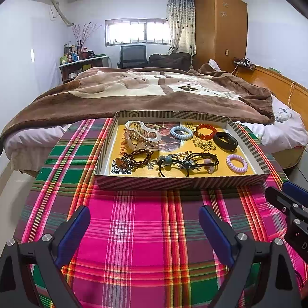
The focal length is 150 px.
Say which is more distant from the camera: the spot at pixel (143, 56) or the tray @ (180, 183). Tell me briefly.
the spot at pixel (143, 56)

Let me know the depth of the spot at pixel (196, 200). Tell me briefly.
It's roughly 213 mm from the lens.

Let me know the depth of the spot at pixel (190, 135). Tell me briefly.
About 333 mm from the camera.

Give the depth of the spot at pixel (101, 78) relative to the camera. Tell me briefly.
Around 871 mm.

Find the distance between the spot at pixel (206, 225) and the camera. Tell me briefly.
Estimated at 94 mm.

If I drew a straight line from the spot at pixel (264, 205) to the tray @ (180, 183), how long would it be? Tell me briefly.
Close to 174 mm.

